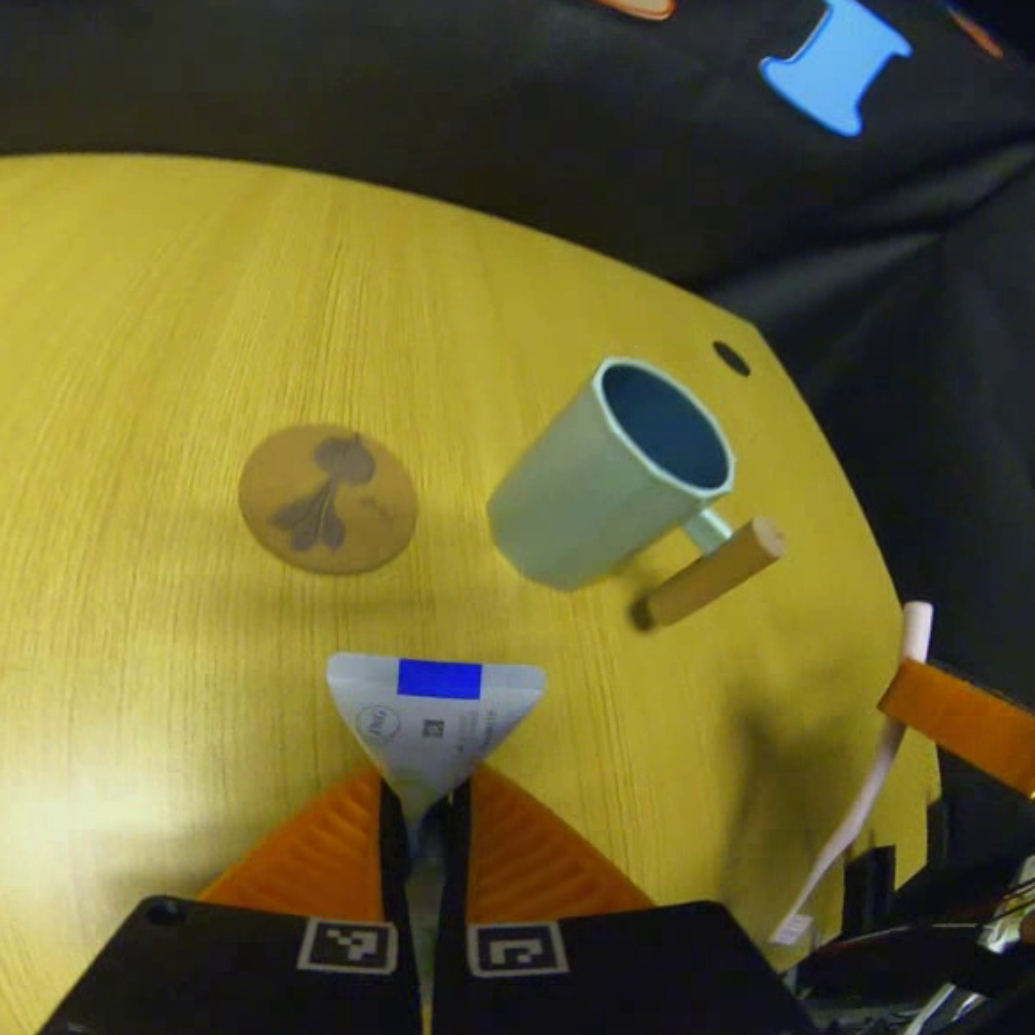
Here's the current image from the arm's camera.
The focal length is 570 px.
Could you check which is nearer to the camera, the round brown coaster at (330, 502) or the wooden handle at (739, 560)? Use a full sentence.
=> When the round brown coaster at (330, 502) and the wooden handle at (739, 560) are compared by distance to the camera, the closer is the wooden handle.
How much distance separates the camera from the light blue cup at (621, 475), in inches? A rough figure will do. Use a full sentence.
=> The light blue cup at (621, 475) appears at a camera distance of 8 in.
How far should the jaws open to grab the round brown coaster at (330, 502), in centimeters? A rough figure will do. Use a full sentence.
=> In reality, the round brown coaster at (330, 502) is 8 cm wide.
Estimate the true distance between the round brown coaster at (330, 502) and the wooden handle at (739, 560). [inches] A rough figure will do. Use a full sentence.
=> The direct distance between the round brown coaster at (330, 502) and the wooden handle at (739, 560) works out to 7 in.
